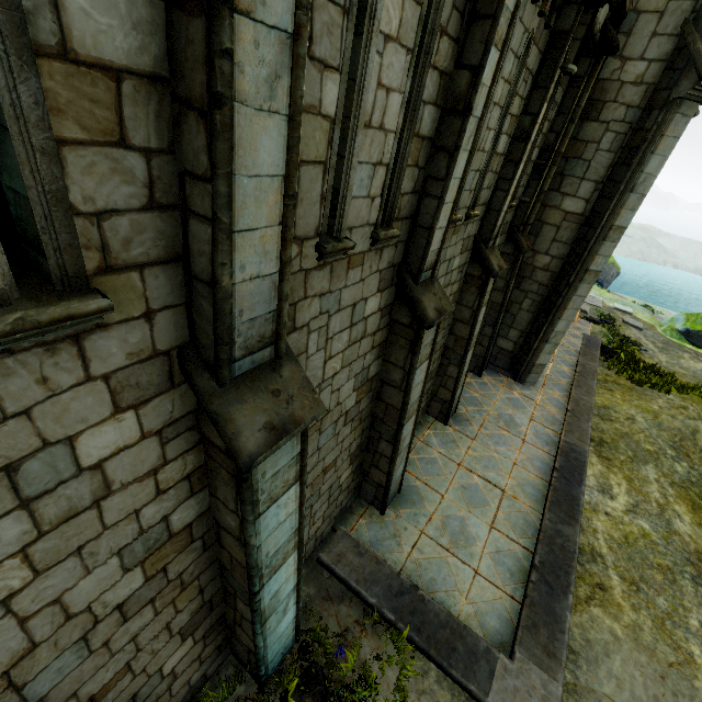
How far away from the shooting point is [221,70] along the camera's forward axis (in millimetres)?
1545

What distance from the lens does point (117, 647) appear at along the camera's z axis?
3008 mm

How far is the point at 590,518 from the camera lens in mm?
8070

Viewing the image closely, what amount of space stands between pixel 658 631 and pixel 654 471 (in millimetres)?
4918

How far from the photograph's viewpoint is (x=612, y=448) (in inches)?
404

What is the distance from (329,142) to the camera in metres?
2.73

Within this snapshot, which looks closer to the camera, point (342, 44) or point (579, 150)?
point (342, 44)

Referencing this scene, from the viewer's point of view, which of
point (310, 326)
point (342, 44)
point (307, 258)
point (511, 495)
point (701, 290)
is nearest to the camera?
point (342, 44)

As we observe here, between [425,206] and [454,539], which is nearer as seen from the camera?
[425,206]

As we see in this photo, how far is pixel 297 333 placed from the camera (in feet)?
11.4

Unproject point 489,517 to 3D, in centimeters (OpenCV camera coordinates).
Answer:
(294, 352, 743)

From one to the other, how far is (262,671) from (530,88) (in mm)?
9704

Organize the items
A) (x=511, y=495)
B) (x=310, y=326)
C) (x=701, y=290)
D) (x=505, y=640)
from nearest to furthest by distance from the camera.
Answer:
(x=310, y=326)
(x=505, y=640)
(x=511, y=495)
(x=701, y=290)

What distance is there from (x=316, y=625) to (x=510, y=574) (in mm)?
3643

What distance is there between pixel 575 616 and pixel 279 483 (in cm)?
656

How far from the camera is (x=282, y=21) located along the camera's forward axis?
1.70 metres

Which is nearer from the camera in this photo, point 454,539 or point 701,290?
point 454,539

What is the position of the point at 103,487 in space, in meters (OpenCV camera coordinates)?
(-1.63, 0.90, 2.31)

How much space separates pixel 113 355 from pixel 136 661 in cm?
321

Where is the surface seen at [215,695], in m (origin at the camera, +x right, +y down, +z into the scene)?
(-1.72, 4.39, 4.47)

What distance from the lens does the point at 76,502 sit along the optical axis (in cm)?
220

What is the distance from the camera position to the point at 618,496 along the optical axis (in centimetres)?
878

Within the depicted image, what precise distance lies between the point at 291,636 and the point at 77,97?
619cm
